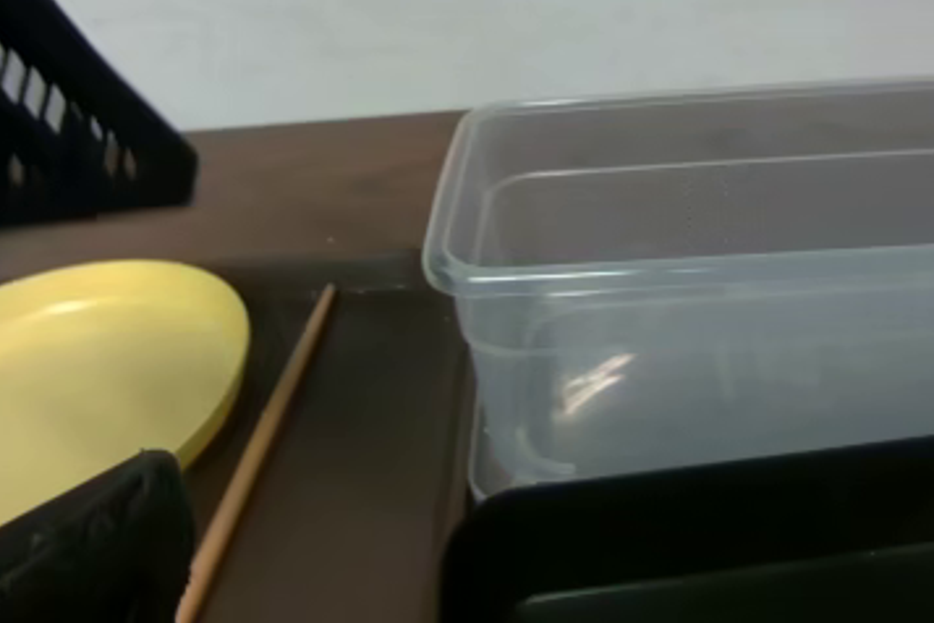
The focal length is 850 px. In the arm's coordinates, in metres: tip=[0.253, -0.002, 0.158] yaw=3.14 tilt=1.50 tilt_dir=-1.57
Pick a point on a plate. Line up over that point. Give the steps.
Plate: pixel (66, 373)
Where the gripper would land: below the picture
Offset right in the picture ≈ -0.250 m
Offset up in the picture ≈ 0.228 m
Picture right, in the arm's axes = (cos(yaw), sin(yaw)) = (cos(3.14), sin(3.14)) = (-1.000, 0.002)
Picture up, in the arm's axes = (-sin(yaw), cos(yaw)) = (-0.002, -1.000)
Move = offset right * picture right + offset up * picture up = -0.250 * (-1.000, 0.002) + 0.228 * (-0.002, -1.000) = (0.250, -0.229) m
New position = tip + move = (0.253, -0.002) + (0.250, -0.229) = (0.503, -0.231) m
Length of the move = sqrt(0.250^2 + (-0.229)^2) = 0.339 m
Already lined up (within 0.02 m)? 0.339 >= 0.02, so no
